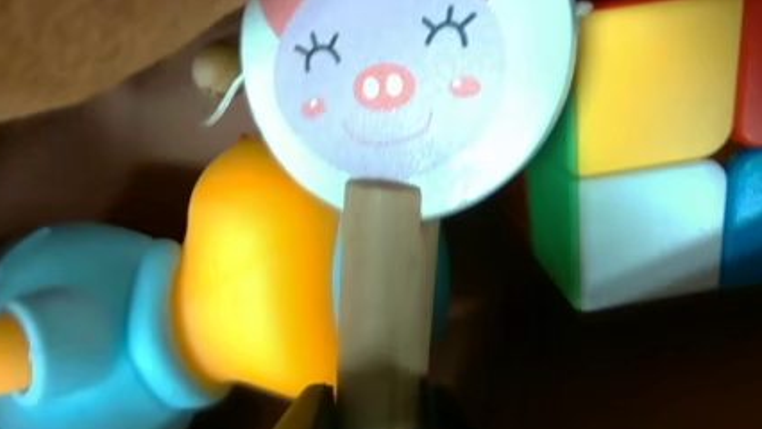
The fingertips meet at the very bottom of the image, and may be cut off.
How distant is the multicoloured puzzle cube @ column 696, row 185 from the gripper fingertips?
6.7 centimetres

